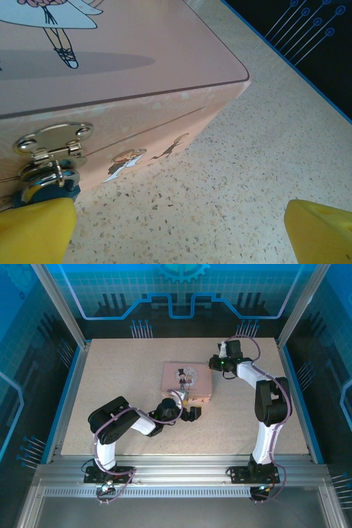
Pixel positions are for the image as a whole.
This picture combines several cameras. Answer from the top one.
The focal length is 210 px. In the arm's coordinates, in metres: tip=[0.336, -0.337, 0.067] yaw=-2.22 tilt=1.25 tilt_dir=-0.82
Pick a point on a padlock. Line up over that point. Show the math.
Padlock: pixel (49, 184)
Spot straight below the gripper: (138, 242)
Error right in the picture ≈ -0.052 m
Error up in the picture ≈ -0.001 m
Picture right, in the arm's axes = (cos(yaw), sin(yaw)) = (cos(-2.22), sin(-2.22)) = (-0.605, -0.797)
Picture up, in the arm's axes = (-sin(yaw), cos(yaw)) = (0.797, -0.605)
Move = error right × picture right + error up × picture up = -0.052 × (-0.605, -0.797) + (-0.001) × (0.797, -0.605) = (0.031, 0.042) m
Target = tip + move = (0.336, -0.337) + (0.031, 0.042) = (0.367, -0.295) m
Distance to move = √(0.031² + 0.042²) = 0.052 m
Lined up before moving (within 0.02 m)? 0.052 ≥ 0.02, so no
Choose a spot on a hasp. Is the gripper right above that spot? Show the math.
Hasp: pixel (52, 137)
Spot straight below the gripper: (138, 242)
Error right in the picture ≈ -0.054 m
Error up in the picture ≈ 0.004 m
Picture right, in the arm's axes = (cos(yaw), sin(yaw)) = (cos(-2.22), sin(-2.22)) = (-0.605, -0.797)
Picture up, in the arm's axes = (-sin(yaw), cos(yaw)) = (0.797, -0.605)
Move = error right × picture right + error up × picture up = -0.054 × (-0.605, -0.797) + 0.004 × (0.797, -0.605) = (0.036, 0.041) m
Target = tip + move = (0.336, -0.337) + (0.036, 0.041) = (0.372, -0.296) m
Distance to move = √(0.036² + 0.041²) = 0.055 m
Lined up (within 0.02 m)? 0.055 ≥ 0.02, so no
